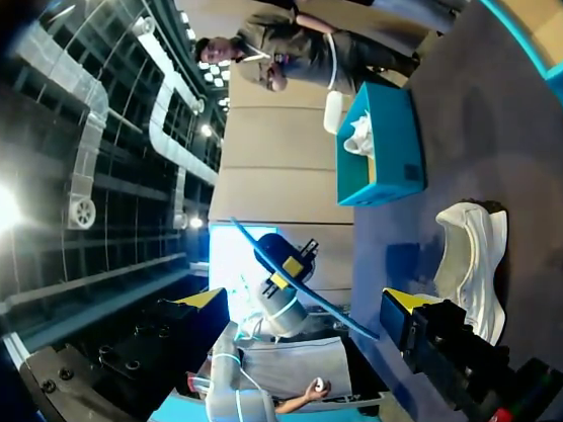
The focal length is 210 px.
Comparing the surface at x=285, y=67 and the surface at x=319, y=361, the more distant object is the surface at x=285, y=67.
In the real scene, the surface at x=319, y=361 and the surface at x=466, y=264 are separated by 87.5 centimeters, point to point.
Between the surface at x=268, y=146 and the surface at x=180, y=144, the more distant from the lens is the surface at x=180, y=144.
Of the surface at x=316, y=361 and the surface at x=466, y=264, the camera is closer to the surface at x=466, y=264.
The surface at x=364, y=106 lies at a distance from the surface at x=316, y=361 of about 109.1 centimeters.
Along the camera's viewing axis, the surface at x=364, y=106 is 56.4 centimeters out.
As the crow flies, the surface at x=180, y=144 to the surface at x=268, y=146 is 430.2 centimeters.
